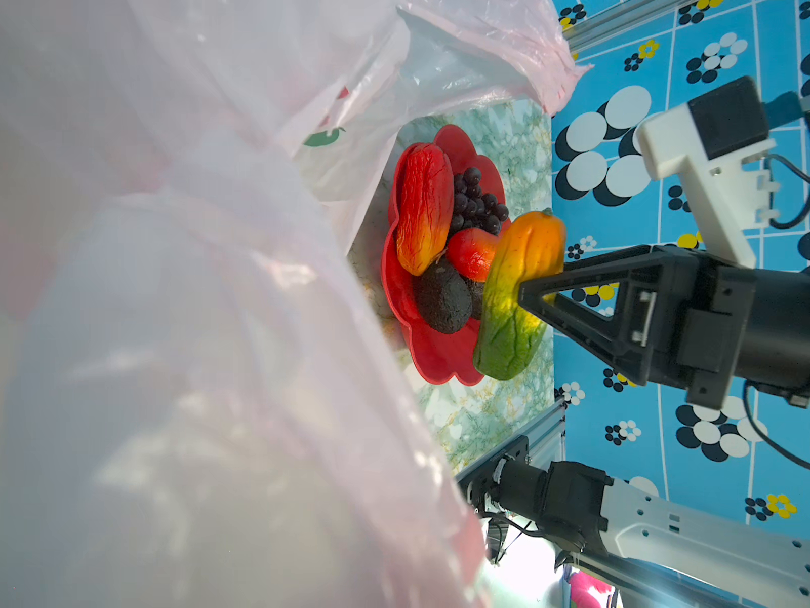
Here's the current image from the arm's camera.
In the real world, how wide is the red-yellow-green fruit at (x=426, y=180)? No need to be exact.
Approximately 5 centimetres

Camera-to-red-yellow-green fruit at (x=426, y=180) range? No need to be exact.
Approximately 30 centimetres

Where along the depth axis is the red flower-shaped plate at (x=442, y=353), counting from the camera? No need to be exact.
Approximately 37 centimetres

